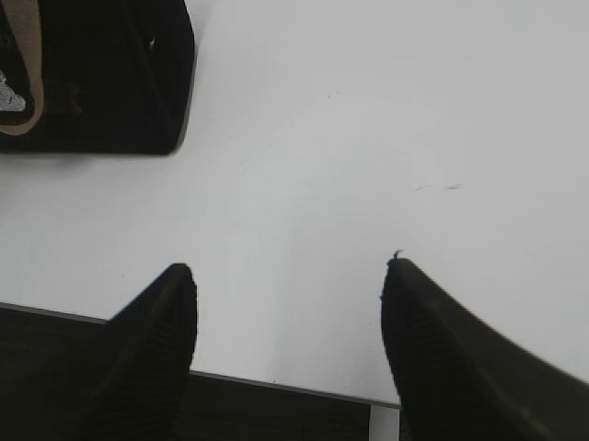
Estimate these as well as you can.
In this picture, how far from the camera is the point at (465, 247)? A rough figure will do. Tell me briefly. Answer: Depth: 39 centimeters.
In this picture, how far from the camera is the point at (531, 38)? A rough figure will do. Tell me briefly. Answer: Depth: 51 centimeters.
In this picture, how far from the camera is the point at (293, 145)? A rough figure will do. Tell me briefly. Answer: Depth: 44 centimeters.
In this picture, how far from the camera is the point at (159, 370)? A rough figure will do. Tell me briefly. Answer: Depth: 9 centimeters.
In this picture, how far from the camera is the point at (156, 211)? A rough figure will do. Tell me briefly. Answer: Depth: 41 centimeters.
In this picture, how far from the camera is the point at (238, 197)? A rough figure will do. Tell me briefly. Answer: Depth: 41 centimeters.
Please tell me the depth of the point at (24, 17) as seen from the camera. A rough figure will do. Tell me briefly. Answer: Looks like 31 centimeters.
